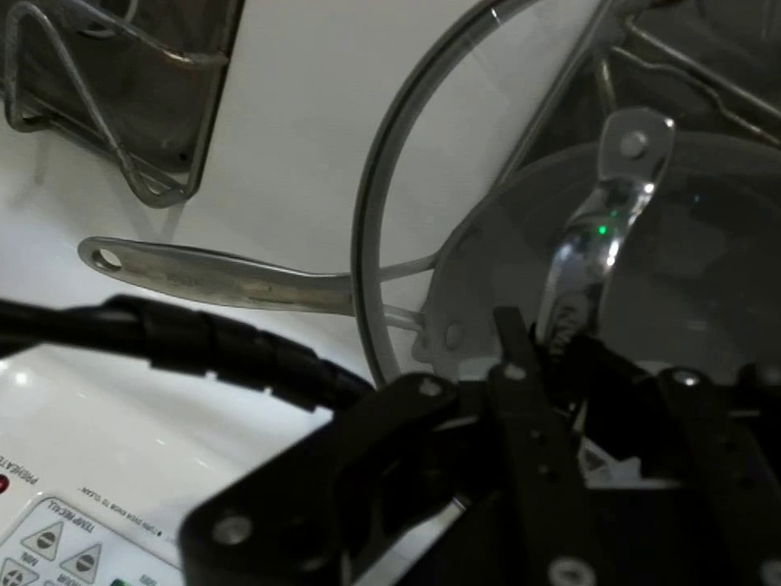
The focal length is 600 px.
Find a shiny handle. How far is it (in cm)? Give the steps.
Location: (635, 147)
Edge pixels: (554, 354), (649, 109)
Size in pixels = √((649 - 554)² + (354 - 109)²) = 263 px
True size ≈ 6.8 cm
Distance from the camera = focal length · true size / size in pixels = 600 · 6.8 / 263 = 15.5 cm
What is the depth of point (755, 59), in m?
0.272
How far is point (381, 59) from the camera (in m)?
0.319
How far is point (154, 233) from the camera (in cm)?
42.3
